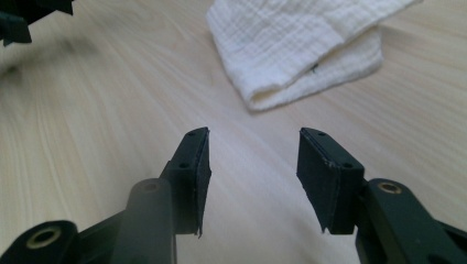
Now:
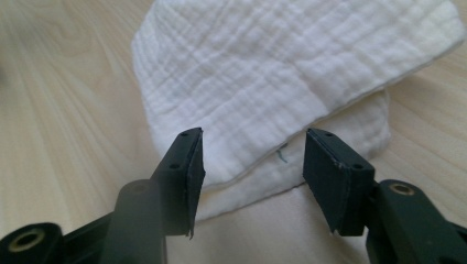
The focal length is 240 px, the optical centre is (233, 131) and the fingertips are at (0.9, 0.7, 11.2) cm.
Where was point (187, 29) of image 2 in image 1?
out of view
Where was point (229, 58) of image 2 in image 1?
[281, 15]
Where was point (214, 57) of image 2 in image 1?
[271, 14]
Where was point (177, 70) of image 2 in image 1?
[245, 25]
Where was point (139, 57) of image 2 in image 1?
[215, 21]
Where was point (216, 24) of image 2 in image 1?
out of view
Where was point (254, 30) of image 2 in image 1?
out of view
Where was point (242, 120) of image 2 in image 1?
[288, 52]
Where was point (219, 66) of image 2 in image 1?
[274, 20]
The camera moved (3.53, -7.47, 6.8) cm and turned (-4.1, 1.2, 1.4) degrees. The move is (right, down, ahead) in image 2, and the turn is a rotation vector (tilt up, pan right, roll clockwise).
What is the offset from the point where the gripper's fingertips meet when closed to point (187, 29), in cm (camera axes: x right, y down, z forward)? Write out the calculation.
Same point in image 1: out of view, so can't triangulate
Depth ≈ 13.1 cm
Right of the camera = (x − centre x) × depth / focal length = (187 − 233) × 13.1 / 240 = -2.5 cm
Down from the camera = (y − centre y) × depth / focal length = (29 − 131) × 13.1 / 240 = -5.6 cm
From the fingertips = (right, down, depth) − fingertips = (-2.5, -5.6, 13.1) − (0.9, 0.7, 11.2) = (-3.4, -6.3, 1.9) cm
Would closing now pinch that exact spot? no
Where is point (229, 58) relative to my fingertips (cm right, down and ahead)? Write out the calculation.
Same point in image 1: (281, 15)
Lens distortion: small
With the camera's turn undone = (281, 15) rotated by (4.1, -1.2, -1.4) degrees = (274, -8)
Shift in y = -8 − 58 = -66 px
Pixels from centre = -8 − 131 = -139 px
Depth = (focal length × move down − pixels from centre × move ahead) / shift = (240 × (-7.47) − (-139) × 6.8) / (-66) = (-1792.8 − (-945.2)) / (-66) = -847.6 / (-66) = 12.8 cm
Right of the camera = (x − centre x) × depth / focal length = (229 − 233) × 12.8 / 240 = -0.2 cm
Down from the camera = (y − centre y) × depth / focal length = (58 − 131) × 12.8 / 240 = -3.9 cm
From the fingertips = (right, down, depth) − fingertips = (-0.2, -3.9, 12.8) − (0.9, 0.7, 11.2) = (-1.1, -4.6, 1.6) cm
Would closing now pinch that exact spot? no
